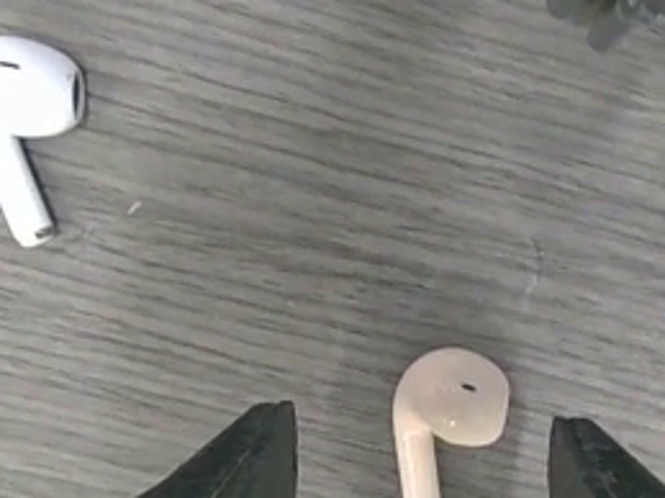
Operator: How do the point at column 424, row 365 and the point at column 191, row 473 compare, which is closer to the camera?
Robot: The point at column 191, row 473
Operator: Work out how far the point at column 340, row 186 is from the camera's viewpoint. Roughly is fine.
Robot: 17 centimetres
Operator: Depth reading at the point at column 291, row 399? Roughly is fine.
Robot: 17 centimetres
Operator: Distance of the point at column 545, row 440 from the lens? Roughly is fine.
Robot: 17 centimetres
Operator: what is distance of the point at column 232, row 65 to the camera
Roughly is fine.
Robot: 17 centimetres
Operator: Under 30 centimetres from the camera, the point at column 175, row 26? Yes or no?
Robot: Yes
